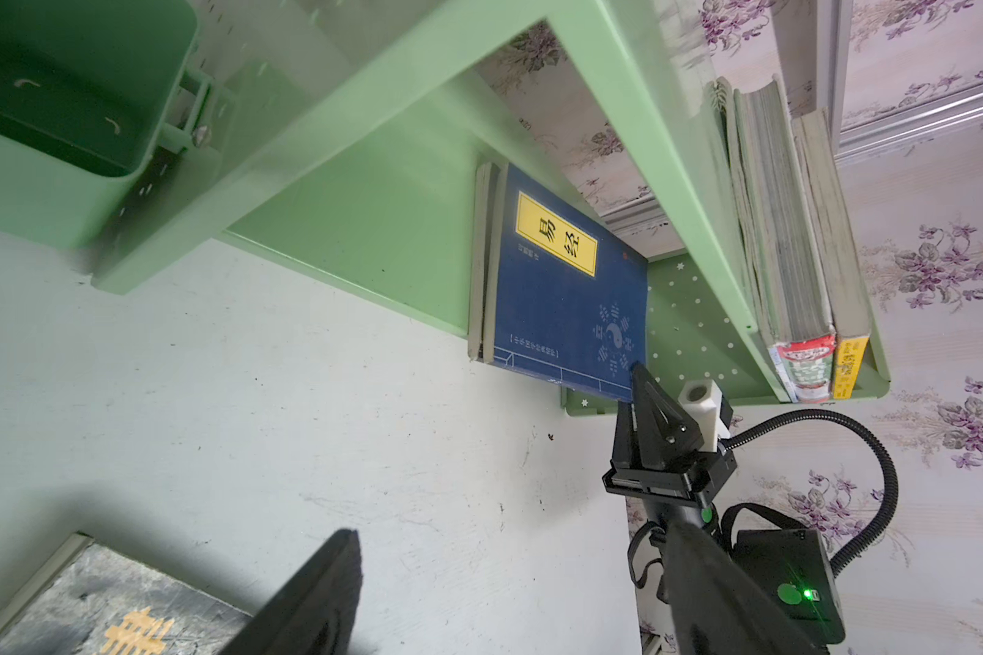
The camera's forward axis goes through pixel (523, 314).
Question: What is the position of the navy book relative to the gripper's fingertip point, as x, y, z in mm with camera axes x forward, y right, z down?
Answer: (215, 34, -52)

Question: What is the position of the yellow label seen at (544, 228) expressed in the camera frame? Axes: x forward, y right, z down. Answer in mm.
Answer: (303, 19, -59)

